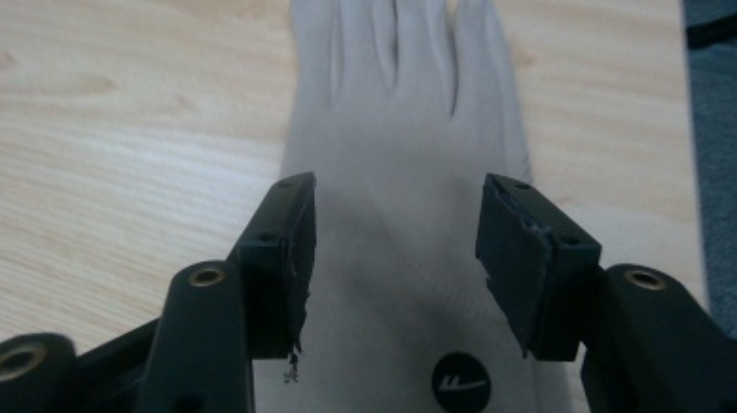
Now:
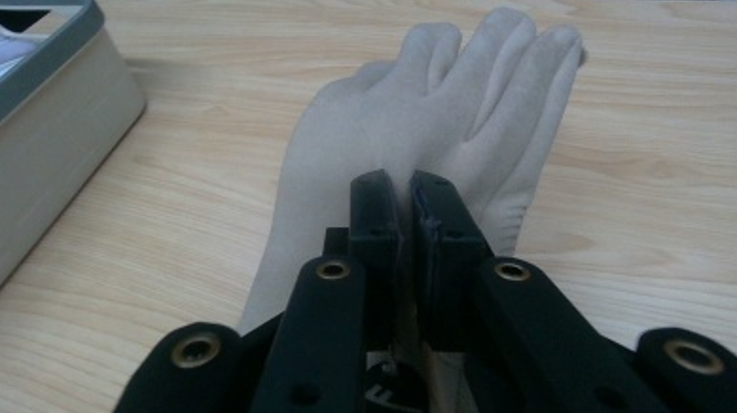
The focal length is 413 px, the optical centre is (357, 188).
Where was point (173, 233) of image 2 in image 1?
out of view
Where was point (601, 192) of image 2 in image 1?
[167, 31]
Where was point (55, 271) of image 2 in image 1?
out of view
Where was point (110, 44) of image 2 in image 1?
out of view
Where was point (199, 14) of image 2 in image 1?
out of view
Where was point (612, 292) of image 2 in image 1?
[95, 142]
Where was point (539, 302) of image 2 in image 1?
on the gripper
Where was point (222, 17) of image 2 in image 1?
out of view
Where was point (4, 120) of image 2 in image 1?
out of view
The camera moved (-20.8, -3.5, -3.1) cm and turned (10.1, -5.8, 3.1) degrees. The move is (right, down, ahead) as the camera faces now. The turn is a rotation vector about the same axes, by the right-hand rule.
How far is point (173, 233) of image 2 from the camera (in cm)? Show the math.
Same point in image 1: out of view, so can't triangulate
Depth ~ 25.5 cm
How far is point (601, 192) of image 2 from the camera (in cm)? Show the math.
Same point in image 1: (167, 31)
Lens distortion: small
Without the rotation = (167, 31) rotated by (-10.1, 5.8, -3.1) degrees = (217, 123)
Parallax in x = 217 - 601 = -384 px
Pixels from centre = 217 - 357 = -140 px
Depth = (focal length * move right - pixels from centre * move ahead) / parallax = (413 * (-20.8) - (-140) * (-3.1)) / (-384) = (-8590.4 - 434) / (-384) = -9024.4 / (-384) = 23.5 cm
